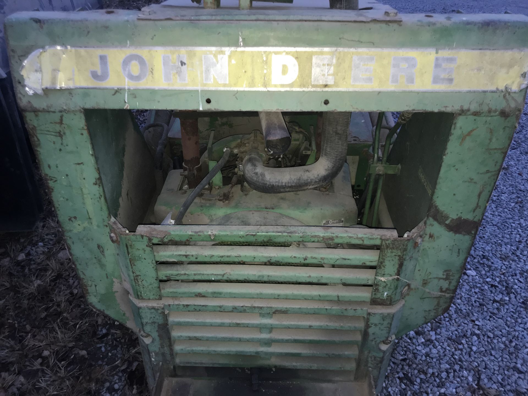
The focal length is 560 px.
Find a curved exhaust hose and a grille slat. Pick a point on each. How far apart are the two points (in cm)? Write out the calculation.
Curved exhaust hose: pixel (307, 171), depth ≈ 145.9 cm
Grille slat: pixel (264, 273), depth ≈ 138.9 cm
Difference across the image ≈ 27.7 cm
Depth difference = 145.9 − 138.9 = 7.0 cm
Total distance = √(difference across the image² + depth difference²) = √(27.7² + 7.0²) = 28.6 cm
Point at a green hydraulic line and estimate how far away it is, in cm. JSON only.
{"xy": [384, 161], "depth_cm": 157.9}
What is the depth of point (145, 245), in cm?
133.8
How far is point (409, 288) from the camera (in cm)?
146.7
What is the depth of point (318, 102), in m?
1.19
